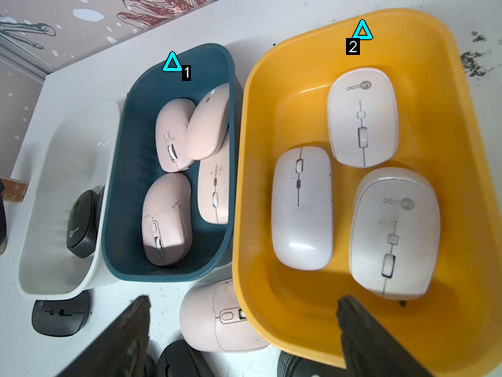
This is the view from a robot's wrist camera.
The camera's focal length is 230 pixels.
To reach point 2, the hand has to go right.
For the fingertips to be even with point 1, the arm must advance 260 mm.
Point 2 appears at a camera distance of 203 mm.
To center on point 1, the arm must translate left.
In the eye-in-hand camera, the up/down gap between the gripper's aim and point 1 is 78 mm up.
